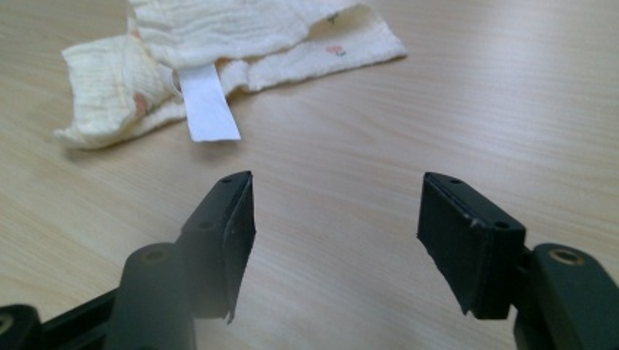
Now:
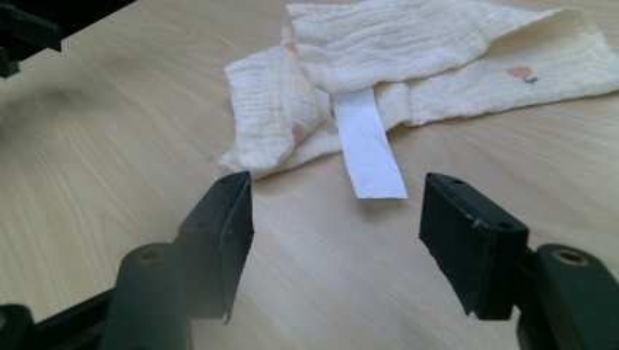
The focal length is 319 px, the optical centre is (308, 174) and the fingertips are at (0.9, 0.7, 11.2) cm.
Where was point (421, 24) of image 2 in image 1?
[257, 16]
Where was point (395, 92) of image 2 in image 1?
[234, 66]
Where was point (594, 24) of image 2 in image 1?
[380, 16]
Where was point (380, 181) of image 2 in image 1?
[216, 129]
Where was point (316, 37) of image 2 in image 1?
[159, 22]
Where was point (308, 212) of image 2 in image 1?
[154, 167]
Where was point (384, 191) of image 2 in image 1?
[218, 135]
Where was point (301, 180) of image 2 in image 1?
[148, 144]
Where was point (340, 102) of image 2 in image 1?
[186, 77]
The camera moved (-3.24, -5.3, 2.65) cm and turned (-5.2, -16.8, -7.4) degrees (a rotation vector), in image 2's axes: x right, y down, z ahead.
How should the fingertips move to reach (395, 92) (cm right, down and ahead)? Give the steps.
Same point in image 1: (234, 66)
Lens distortion: small
With the camera's turn undone = (234, 66) rotated by (5.2, 16.8, 7.4) degrees = (344, 32)
Parallax in y = 32 - 92 = -60 px
Pixels from centre = 32 - 174 = -142 px
Depth = (focal length * move down - pixels from centre * move ahead) / parallax = (319 * (-5.3) - (-142) * 2.65) / (-60) = (-1690.7 - (-376.3)) / (-60) = -1314.4 / (-60) = 21.9 cm
Right of the camera = (x - centre x) * depth / focal length = (395 - 308) * 21.9 / 319 = 6.0 cm
Down from the camera = (y - centre y) * depth / focal length = (92 - 174) * 21.9 / 319 = -5.6 cm
From the fingertips = (right, down, depth) - fingertips = (6.0, -5.6, 21.9) - (0.9, 0.7, 11.2) = (5.1, -6.3, 10.7) cm
Would closing now pinch that exact spot? no
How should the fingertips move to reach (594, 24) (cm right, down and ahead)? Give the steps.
Same point in image 1: (380, 16)
Lens distortion: small
With the camera's turn undone = (380, 16) rotated by (5.2, 16.8, 7.4) degrees = (523, -27)
Parallax in x = 523 - 594 = -71 px
Pixels from centre = 523 - 308 = 215 px
Depth = (focal length * move right - pixels from centre * move ahead) / parallax = (319 * (-3.24) - 215 * 2.65) / (-71) = (-1033.56 - 569.75) / (-71) = -1603.31 / (-71) = 22.6 cm
Right of the camera ≈ 20.4 cm
Down from the camera ≈ -10.7 cm
From the fingertips = (right, down, depth) - fingertips = (20.4, -10.7, 22.6) - (0.9, 0.7, 11.2) = (19.5, -11.4, 11.4) cm
Would closing now pinch that exact spot? no
